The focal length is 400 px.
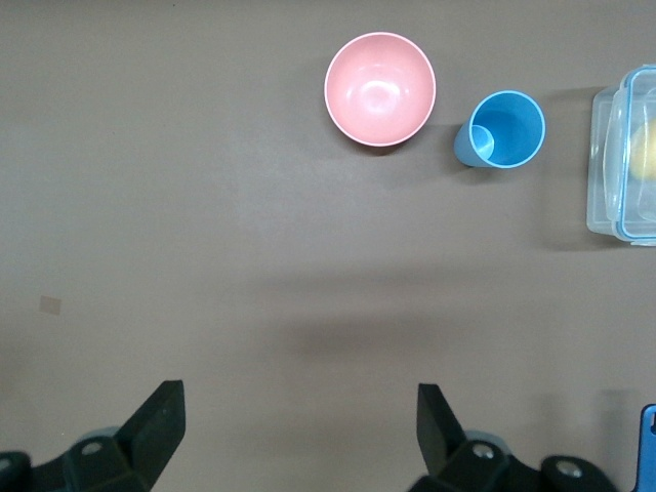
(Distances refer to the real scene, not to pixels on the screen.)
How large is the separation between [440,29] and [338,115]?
0.614 ft

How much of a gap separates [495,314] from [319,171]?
318 mm

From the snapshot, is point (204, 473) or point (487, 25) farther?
point (204, 473)

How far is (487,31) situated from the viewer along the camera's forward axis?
0.528m

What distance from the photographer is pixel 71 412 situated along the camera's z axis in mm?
577

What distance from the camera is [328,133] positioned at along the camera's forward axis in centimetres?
54.2

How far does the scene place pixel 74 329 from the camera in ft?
1.861

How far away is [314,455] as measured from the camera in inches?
22.70

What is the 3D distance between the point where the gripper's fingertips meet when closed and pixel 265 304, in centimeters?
40.5

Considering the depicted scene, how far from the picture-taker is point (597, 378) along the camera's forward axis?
56.4 centimetres

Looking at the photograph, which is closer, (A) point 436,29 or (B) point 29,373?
(A) point 436,29

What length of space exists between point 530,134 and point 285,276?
35.4 cm

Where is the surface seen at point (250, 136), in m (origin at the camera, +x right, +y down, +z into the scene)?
(-0.110, -0.152, 0.543)

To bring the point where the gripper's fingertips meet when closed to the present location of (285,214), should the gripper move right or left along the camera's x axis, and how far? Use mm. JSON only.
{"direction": "left", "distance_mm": 52}

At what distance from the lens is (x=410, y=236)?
0.551 metres

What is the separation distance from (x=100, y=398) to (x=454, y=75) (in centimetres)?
67.9

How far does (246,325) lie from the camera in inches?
22.17

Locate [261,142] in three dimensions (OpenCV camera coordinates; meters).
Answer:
(-0.094, -0.144, 0.544)

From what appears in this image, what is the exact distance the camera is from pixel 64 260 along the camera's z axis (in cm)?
56.0

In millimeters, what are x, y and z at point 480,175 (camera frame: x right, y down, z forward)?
(206, -99, 544)

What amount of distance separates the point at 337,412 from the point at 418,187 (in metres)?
0.341

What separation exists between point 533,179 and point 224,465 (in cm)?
60.2

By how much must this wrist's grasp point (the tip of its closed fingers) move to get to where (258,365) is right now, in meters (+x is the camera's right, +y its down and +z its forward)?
(-0.092, 0.109, 0.404)

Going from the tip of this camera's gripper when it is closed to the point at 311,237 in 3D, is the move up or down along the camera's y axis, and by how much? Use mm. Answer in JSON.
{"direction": "up", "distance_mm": 74}
